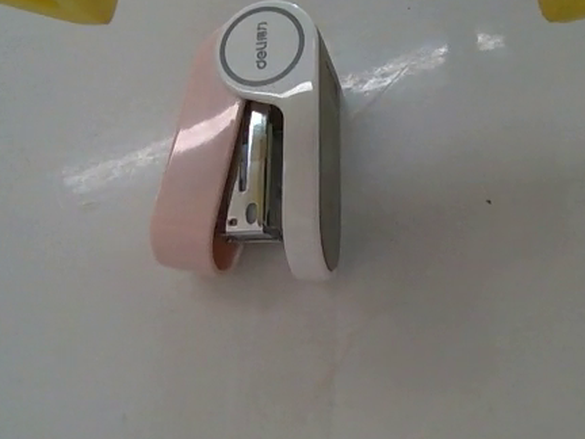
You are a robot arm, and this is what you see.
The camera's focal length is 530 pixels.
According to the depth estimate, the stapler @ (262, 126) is 12.5 centimetres from the camera.
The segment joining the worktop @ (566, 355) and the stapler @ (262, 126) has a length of 8.8 centimetres.
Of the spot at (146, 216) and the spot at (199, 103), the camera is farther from the spot at (146, 216).
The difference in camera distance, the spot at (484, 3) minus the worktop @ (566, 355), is 2.4 centimetres.
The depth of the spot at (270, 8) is 12.8 centimetres.
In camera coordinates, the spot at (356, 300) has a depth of 13.2 centimetres.
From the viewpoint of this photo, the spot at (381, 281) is 13.2 centimetres away.
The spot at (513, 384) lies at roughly 11.9 centimetres from the camera.
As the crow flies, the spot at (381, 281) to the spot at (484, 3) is 8.2 centimetres.
